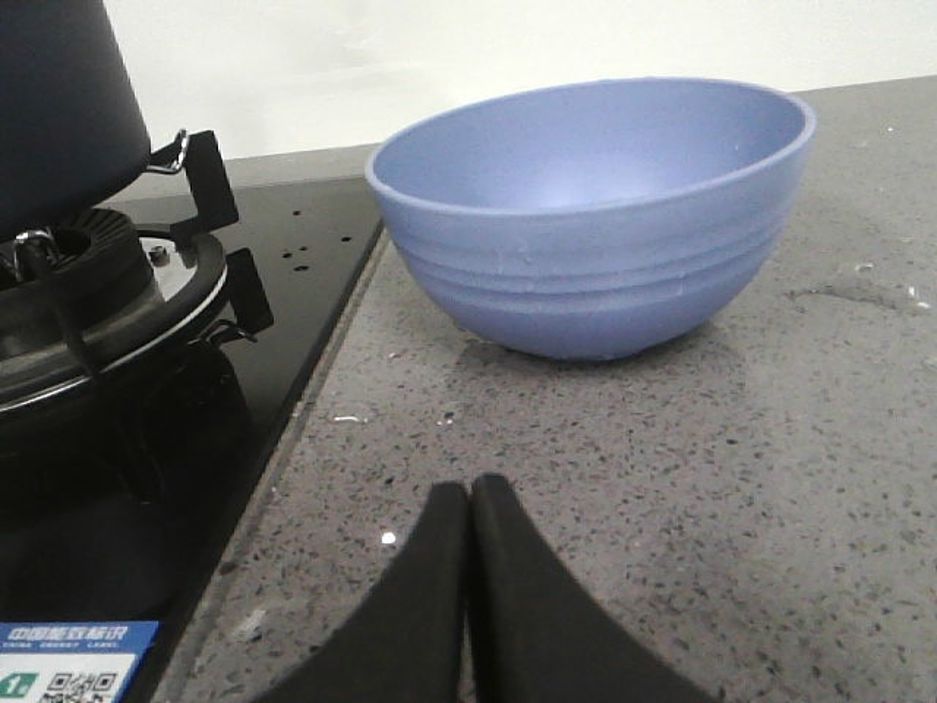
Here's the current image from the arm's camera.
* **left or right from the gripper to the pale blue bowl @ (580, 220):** right
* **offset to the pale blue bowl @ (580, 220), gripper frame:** right by 28 mm, up by 34 mm and forward by 85 mm
